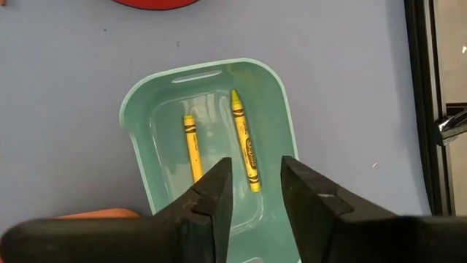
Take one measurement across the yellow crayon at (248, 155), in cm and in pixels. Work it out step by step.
True size ≈ 9.0 cm
Endpoints: (233, 90), (257, 191)
Size in pixels = √((257 - 233)² + (191 - 90)²) = 104 px
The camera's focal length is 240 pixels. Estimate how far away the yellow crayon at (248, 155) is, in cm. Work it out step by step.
Distance = focal length × true size / size in pixels = 240 × 9.0 / 104 = 20.8 cm
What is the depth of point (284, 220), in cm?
19.1
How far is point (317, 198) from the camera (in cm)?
7.0
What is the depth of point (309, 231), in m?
0.08
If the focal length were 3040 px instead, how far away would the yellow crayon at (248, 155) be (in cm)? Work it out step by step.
Distance = focal length × true size / size in pixels = 3040 × 9.0 / 104 = 263.1 cm
